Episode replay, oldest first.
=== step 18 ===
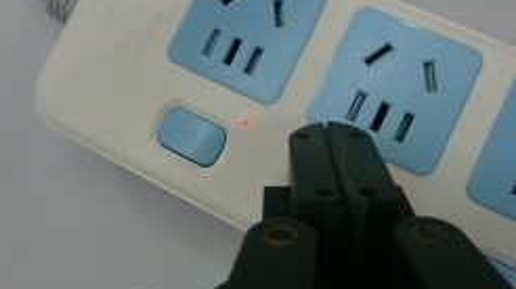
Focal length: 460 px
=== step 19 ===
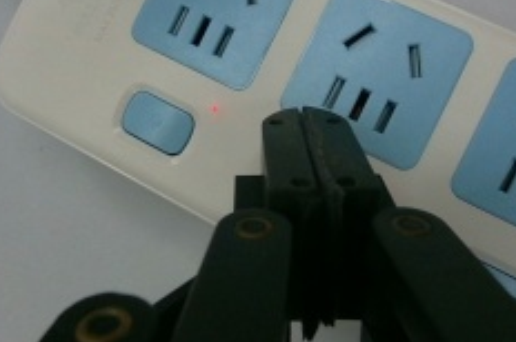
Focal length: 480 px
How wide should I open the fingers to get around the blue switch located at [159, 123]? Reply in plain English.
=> 1.1 centimeters, roughly.
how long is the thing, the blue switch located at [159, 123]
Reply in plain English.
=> Around 1.9 centimeters long.
